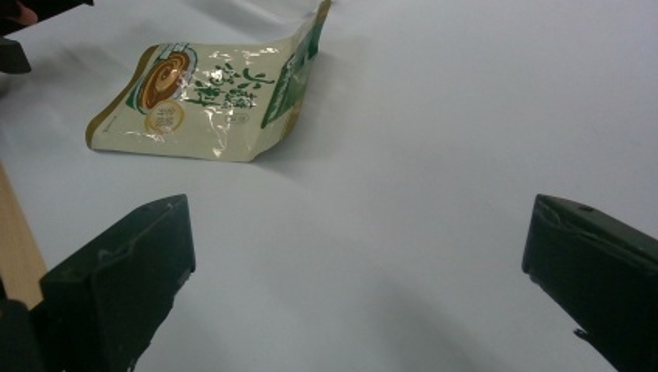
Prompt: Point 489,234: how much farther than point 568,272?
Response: It's 9.1 cm farther away.

